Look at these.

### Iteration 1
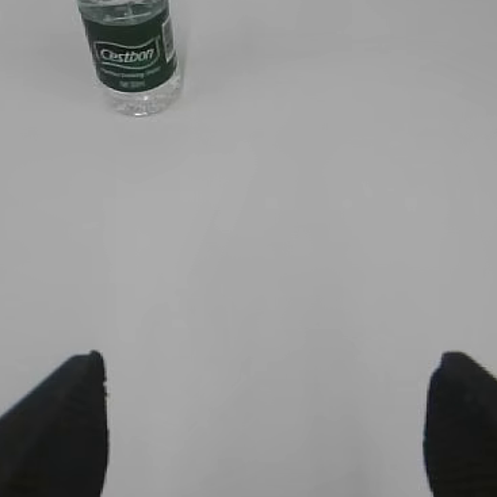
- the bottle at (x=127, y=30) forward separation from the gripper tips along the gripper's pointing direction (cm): 31.9

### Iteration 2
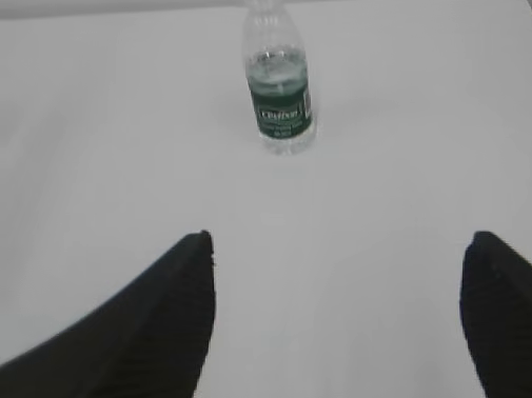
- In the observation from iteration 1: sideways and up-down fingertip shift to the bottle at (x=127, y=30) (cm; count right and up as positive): [-7.4, +2.1]

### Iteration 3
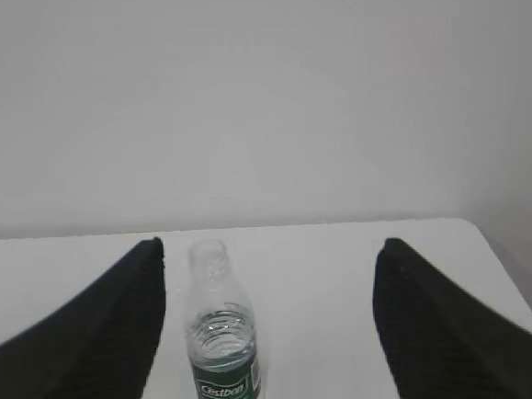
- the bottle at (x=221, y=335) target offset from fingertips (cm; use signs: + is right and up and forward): [-3.2, -19.2, +16.3]

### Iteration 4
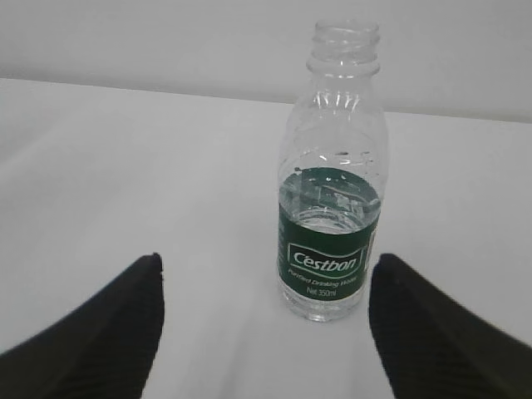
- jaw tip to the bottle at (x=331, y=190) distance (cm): 8.9
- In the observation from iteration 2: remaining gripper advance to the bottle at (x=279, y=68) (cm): 34.2
